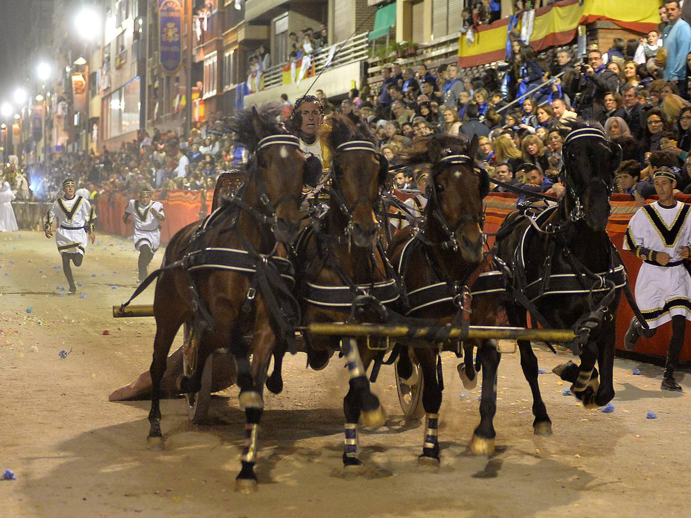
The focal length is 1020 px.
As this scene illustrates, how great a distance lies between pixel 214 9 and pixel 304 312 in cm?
4579

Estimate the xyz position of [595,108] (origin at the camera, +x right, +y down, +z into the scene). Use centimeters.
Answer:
(371, -224, 1510)

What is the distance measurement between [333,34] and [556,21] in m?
19.3

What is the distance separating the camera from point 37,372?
1026 cm

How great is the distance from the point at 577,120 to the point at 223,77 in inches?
1661

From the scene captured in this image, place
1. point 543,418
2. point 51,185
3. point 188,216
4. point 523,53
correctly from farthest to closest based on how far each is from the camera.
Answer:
point 51,185 → point 188,216 → point 523,53 → point 543,418

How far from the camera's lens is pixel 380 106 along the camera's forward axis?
23.9 metres

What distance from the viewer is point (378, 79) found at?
96.1 feet

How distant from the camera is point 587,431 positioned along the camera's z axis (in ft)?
26.0

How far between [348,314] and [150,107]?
5863 centimetres

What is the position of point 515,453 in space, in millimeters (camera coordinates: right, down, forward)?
(1207, 1379, 7223)

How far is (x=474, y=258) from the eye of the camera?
21.0 ft

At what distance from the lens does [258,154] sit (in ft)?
21.6

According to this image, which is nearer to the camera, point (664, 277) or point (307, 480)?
point (307, 480)

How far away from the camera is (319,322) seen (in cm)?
665

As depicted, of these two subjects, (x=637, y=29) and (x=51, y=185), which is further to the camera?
(x=51, y=185)

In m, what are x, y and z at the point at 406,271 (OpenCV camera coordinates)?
(0.42, 0.09, 7.01)

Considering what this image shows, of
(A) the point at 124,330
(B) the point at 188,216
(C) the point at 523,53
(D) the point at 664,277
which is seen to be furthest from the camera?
(B) the point at 188,216

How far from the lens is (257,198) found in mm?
6682

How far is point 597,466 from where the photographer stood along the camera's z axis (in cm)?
684

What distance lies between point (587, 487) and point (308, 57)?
30181mm

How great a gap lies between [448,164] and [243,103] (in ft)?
120
